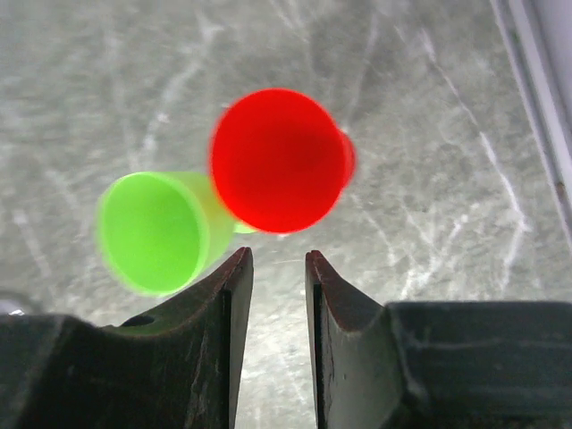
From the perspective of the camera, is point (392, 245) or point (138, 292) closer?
point (392, 245)

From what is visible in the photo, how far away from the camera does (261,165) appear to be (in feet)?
0.692

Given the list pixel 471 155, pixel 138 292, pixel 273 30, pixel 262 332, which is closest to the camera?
pixel 471 155

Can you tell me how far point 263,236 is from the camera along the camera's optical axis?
15.34 inches

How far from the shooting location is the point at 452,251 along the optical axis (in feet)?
1.132

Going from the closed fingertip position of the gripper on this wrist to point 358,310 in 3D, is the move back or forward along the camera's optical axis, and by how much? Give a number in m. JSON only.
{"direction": "back", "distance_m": 0.069}

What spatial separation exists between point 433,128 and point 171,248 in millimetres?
258

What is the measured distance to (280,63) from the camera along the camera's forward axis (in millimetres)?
353

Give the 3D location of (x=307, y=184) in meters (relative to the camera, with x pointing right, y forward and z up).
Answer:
(0.009, 0.204, 0.016)

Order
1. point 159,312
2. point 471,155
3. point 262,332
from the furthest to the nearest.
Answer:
point 262,332 → point 471,155 → point 159,312

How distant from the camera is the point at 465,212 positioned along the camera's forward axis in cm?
33.6

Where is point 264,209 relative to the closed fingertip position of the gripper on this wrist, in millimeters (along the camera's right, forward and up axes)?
(-13, 60, 18)

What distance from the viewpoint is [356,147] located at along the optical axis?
35.0 centimetres

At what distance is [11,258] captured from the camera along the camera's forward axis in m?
0.487

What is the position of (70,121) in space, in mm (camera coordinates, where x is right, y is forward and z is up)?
(-272, 424, 111)

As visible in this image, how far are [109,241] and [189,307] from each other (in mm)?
191

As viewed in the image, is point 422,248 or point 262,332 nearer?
point 422,248

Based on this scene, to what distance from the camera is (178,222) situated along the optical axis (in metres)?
0.299

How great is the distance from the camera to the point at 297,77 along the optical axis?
352mm

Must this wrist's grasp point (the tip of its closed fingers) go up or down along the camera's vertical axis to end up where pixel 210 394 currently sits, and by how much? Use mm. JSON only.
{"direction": "down", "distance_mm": 22}

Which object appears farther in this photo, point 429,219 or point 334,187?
point 429,219

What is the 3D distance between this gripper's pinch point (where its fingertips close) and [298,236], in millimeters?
231

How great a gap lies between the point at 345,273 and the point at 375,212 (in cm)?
7.3

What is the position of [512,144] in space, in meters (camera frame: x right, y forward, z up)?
(0.200, 0.317, 0.062)

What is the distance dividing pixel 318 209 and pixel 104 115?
1.110ft

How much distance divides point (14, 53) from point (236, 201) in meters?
0.418

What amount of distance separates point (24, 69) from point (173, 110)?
0.210 meters
